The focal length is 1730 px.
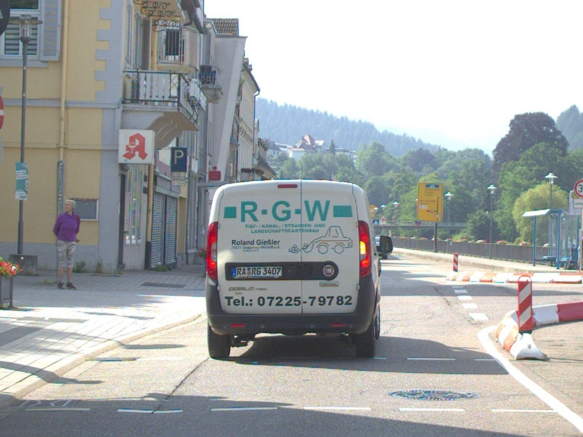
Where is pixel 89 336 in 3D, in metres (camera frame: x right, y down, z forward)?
(-2.39, 1.39, 20.46)

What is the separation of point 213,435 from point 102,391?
11.4 feet

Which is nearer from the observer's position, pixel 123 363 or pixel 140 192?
pixel 123 363

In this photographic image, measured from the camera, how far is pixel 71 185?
41.7 metres

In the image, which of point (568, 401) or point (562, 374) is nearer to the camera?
point (568, 401)

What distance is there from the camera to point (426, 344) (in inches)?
793

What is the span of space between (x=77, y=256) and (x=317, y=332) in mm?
17754

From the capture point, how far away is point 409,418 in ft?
41.2

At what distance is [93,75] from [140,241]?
4.47m

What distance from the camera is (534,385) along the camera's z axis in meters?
15.3

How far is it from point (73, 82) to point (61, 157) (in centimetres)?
183

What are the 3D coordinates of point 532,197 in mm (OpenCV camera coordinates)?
(2593, -225, 18598)

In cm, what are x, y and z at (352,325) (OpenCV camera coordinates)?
(61, 106, 1723)

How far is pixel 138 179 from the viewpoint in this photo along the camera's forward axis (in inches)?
1695

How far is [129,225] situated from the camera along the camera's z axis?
136 ft

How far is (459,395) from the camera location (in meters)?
14.3

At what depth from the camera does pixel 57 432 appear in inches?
455

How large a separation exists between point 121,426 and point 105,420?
0.33 metres

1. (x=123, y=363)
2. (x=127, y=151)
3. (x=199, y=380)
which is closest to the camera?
(x=199, y=380)

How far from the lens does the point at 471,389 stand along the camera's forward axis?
14768 mm

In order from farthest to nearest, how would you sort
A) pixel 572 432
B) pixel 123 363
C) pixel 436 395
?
1. pixel 123 363
2. pixel 436 395
3. pixel 572 432

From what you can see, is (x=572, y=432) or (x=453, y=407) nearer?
(x=572, y=432)

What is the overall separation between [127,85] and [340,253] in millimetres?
24872
